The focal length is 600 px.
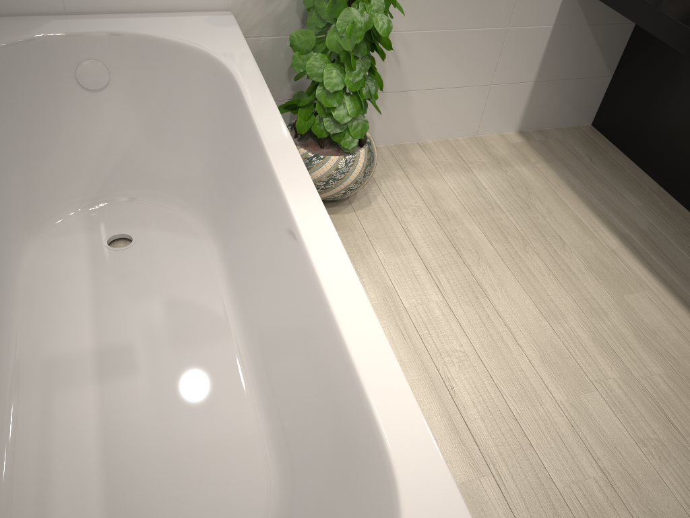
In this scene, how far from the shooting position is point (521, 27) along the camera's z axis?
266 cm

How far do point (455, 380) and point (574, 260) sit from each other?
836 mm

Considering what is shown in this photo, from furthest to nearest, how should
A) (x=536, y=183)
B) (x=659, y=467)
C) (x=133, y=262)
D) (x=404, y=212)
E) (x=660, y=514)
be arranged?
(x=536, y=183), (x=404, y=212), (x=133, y=262), (x=659, y=467), (x=660, y=514)

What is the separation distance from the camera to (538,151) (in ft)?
9.75

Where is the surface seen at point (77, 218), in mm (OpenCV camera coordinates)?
(-992, -76, 2217)

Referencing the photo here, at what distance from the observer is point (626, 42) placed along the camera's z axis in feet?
9.57

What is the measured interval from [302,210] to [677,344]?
5.02 ft

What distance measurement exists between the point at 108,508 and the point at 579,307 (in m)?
1.67

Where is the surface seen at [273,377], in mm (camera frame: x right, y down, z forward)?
(-193, 372, 1609)

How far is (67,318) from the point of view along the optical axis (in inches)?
73.6

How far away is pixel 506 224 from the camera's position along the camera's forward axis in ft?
8.25

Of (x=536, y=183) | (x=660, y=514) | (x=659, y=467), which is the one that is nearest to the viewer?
(x=660, y=514)

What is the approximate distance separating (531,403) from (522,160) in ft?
4.58

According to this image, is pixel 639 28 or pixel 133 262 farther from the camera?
pixel 639 28

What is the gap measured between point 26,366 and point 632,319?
2024 mm

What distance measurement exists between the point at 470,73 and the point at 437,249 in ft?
2.99

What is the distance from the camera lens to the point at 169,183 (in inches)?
89.6

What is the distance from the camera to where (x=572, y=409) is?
1864 millimetres

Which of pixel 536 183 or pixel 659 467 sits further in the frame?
pixel 536 183

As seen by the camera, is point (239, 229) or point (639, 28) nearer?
point (239, 229)

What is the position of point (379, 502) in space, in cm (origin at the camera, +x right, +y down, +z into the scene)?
(6, 43, 97)

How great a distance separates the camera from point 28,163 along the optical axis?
6.66ft

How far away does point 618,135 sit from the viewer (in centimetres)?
306
